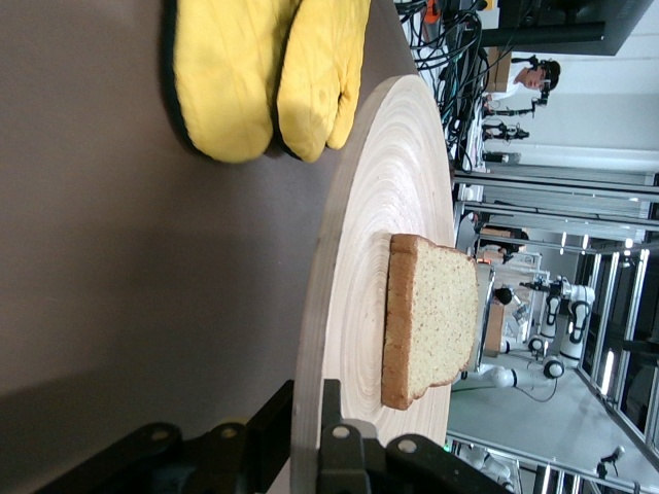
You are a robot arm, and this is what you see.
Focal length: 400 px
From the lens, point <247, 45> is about 22.2 cm away.
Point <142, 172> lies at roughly 19.2 cm from the camera.
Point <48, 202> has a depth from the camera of 15.4 cm.
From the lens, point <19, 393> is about 15.4 cm away.
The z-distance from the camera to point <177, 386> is 23.8 cm.
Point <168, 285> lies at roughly 21.9 cm from the camera.
